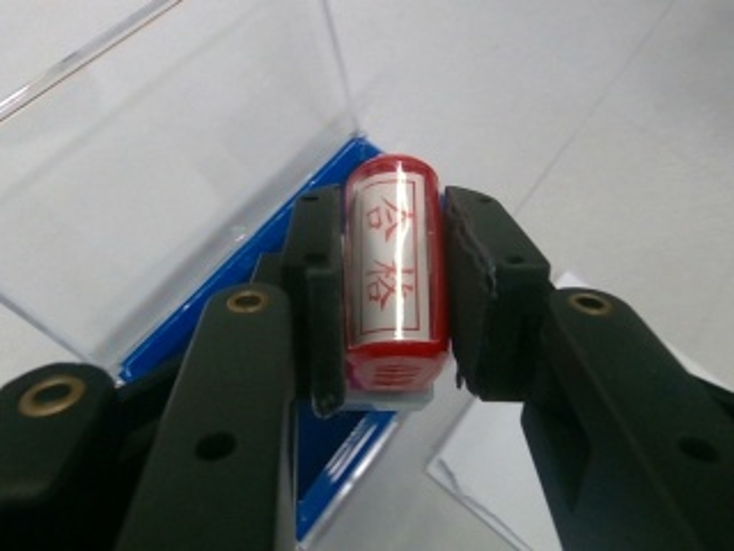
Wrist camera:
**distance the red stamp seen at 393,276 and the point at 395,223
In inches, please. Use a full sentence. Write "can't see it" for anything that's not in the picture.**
Measured point to point, the red stamp seen at 393,276 and the point at 395,223 are 0.4 in apart.

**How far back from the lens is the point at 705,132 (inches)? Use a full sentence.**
The camera sees the point at 705,132 at a depth of 10.2 in.

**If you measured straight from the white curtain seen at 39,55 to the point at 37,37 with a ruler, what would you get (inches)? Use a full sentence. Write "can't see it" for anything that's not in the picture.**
can't see it

